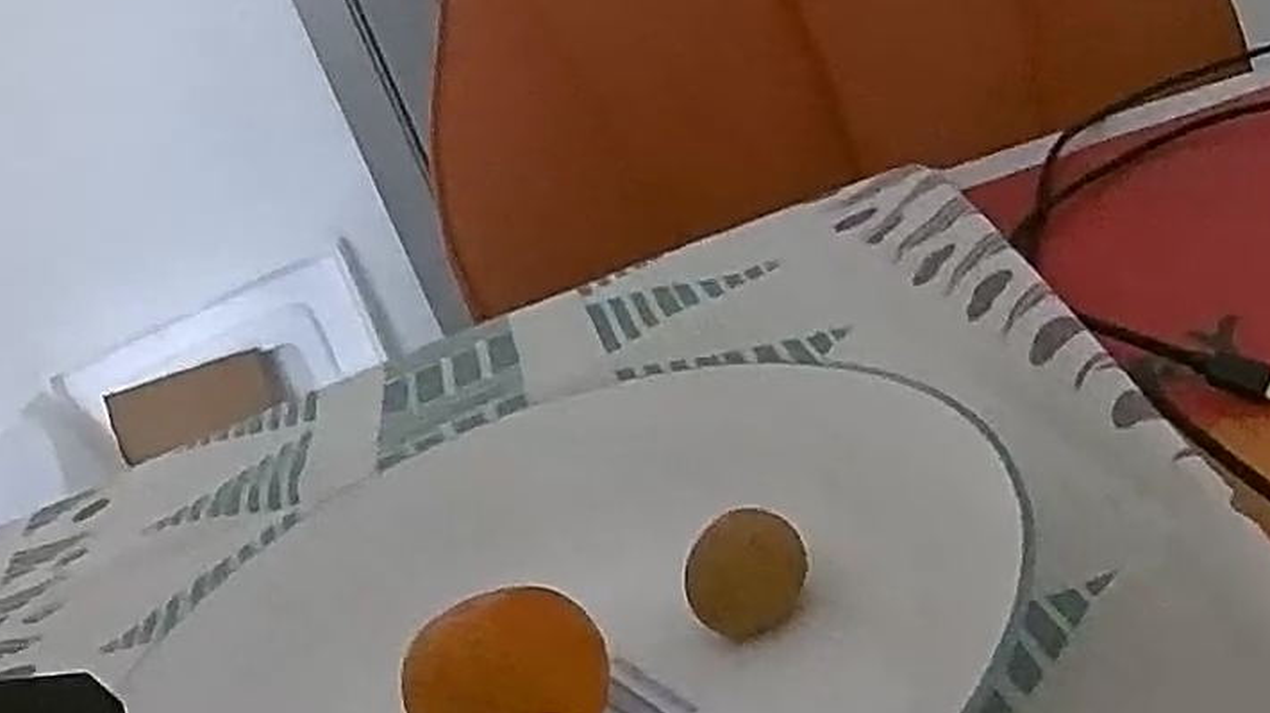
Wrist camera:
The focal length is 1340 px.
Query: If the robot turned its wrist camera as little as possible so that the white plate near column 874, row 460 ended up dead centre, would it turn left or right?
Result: right
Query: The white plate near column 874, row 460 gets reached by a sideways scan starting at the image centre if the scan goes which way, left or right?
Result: right
